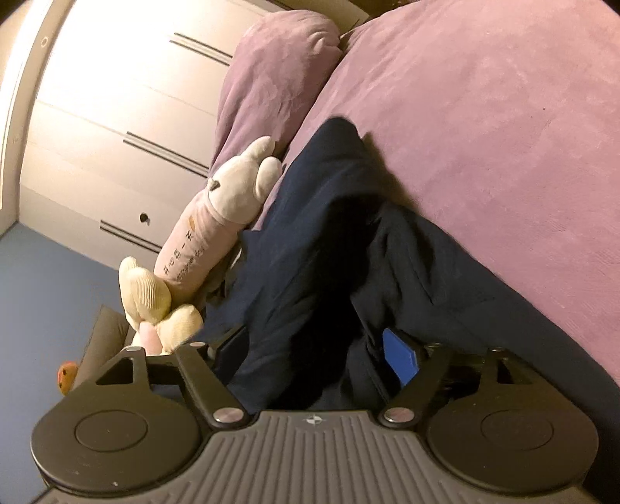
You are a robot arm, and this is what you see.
Input: Need the farther of point (x=334, y=111) and point (x=409, y=239) from the camera. Reply in plain English.
Output: That would be point (x=334, y=111).
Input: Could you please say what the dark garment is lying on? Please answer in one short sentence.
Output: The dark garment is lying on a pink fabric surface.
Input: Find the depth of the garment at (x=329, y=240). Answer in cm. Reply in plain English.
Output: The depth is 16 centimeters.
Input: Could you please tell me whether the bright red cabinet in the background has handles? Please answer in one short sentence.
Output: The cabinet does have handles, but it is white rather than bright red.
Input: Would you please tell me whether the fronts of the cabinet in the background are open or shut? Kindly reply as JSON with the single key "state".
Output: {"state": "shut"}
Input: The white wardrobe at (x=116, y=97) is how far from the camera (cm)? Reply in plain English.
Output: Its depth is about 149 centimeters.
